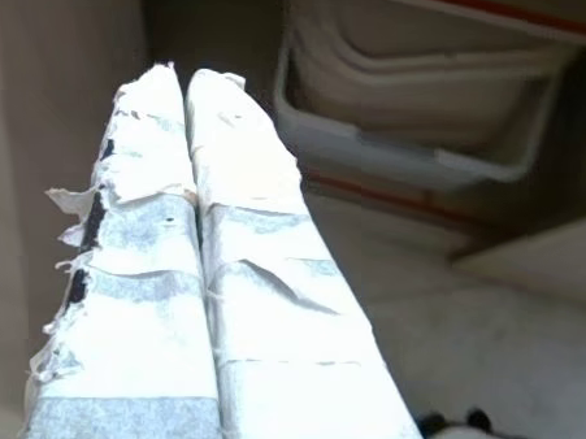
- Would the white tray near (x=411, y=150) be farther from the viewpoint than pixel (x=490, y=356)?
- No
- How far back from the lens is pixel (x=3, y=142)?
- 42.1 cm
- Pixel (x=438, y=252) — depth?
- 110.7 cm
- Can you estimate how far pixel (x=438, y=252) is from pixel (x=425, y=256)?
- 1.6 cm
